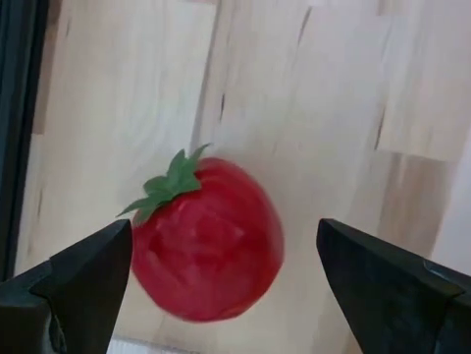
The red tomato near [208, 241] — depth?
Looks like 4.4 in.

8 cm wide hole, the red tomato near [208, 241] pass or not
yes

